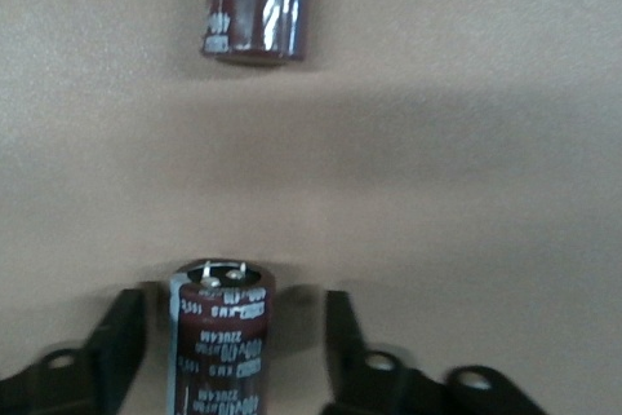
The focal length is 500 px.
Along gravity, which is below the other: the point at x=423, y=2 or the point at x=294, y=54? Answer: the point at x=423, y=2
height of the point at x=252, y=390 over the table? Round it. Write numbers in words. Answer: three centimetres
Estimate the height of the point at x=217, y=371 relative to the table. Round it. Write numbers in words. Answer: three centimetres
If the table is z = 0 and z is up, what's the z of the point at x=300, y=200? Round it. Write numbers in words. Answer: zero centimetres
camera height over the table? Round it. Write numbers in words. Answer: sixteen centimetres
